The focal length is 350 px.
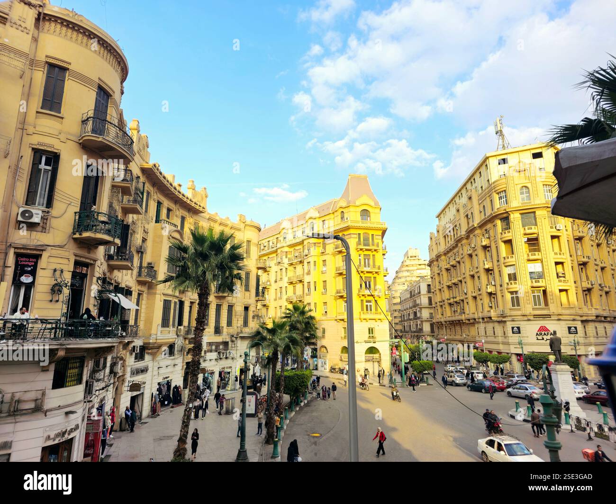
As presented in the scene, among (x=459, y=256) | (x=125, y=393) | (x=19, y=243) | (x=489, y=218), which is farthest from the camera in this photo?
(x=459, y=256)

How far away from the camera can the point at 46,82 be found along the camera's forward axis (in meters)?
15.1

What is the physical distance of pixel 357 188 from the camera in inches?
2296

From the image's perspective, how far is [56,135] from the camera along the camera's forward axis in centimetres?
1484

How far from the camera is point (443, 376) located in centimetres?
4116

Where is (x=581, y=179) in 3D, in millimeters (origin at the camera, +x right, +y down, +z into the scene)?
(2573, -684, 3324)

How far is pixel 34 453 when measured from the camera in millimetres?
11914

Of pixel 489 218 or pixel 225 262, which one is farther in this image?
pixel 489 218

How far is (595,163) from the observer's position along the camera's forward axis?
10.4 feet

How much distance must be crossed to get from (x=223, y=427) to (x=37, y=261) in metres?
15.7

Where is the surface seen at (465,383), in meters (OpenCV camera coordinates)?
(17.86, 15.00, 40.19)

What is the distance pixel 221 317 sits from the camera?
37344 mm

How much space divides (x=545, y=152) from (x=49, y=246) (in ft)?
193

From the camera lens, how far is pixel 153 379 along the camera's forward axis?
26547 mm

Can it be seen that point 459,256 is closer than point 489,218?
No

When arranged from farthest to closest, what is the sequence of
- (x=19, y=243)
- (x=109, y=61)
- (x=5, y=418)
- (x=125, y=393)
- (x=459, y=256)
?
(x=459, y=256), (x=125, y=393), (x=109, y=61), (x=19, y=243), (x=5, y=418)

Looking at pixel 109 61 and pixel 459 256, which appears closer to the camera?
pixel 109 61

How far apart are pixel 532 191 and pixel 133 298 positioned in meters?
50.9

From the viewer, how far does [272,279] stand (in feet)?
233

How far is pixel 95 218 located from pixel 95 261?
2.22 metres

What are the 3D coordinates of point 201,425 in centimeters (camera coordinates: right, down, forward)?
(-718, 1172, 2386)

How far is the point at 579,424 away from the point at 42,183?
3127 cm

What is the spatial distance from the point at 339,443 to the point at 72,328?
586 inches
